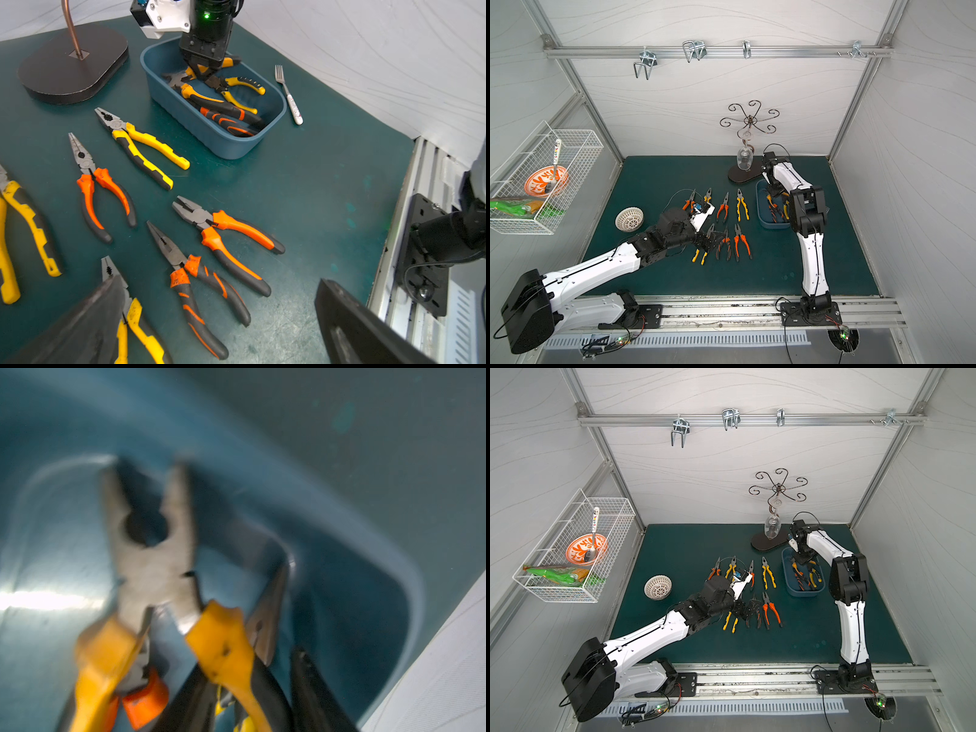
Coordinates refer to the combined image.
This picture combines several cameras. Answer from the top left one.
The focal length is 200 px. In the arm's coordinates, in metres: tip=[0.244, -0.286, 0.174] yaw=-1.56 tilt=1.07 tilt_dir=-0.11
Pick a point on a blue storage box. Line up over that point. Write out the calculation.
Blue storage box: at (203, 132)
Where the gripper would land: (190, 309)
Error right in the picture ≈ 0.000 m
Error up in the picture ≈ 0.221 m
Picture right, in the arm's axes = (cos(yaw), sin(yaw)) = (cos(-1.56), sin(-1.56)) = (0.011, -1.000)
Picture up, in the arm's axes = (-sin(yaw), cos(yaw)) = (1.000, 0.011)
Move = error right × picture right + error up × picture up = 0.000 × (0.011, -1.000) + 0.221 × (1.000, 0.011) = (0.221, 0.002) m
Target = tip + move = (0.244, -0.286) + (0.221, 0.002) = (0.465, -0.284) m
Distance to move = √(0.221² + 0.002²) = 0.221 m
Lined up to begin with (within 0.02 m)? 0.221 ≥ 0.02, so no
